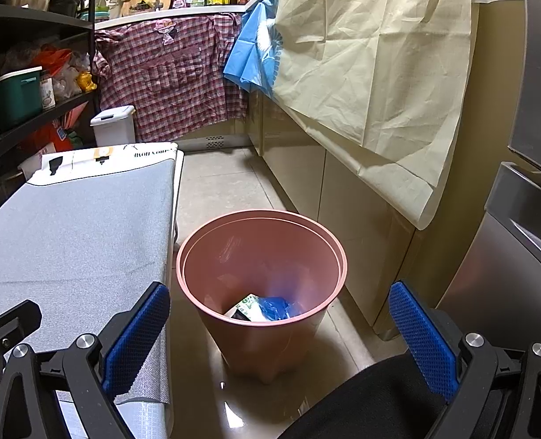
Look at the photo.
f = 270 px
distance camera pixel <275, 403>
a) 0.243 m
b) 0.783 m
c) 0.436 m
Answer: c)
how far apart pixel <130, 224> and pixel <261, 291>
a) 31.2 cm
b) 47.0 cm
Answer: a)
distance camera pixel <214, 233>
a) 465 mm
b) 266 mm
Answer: a)
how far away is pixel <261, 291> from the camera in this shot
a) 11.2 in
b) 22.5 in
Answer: b)
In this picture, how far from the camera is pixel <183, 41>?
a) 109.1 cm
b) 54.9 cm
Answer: a)
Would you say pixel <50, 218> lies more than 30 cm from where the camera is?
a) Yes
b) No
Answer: a)
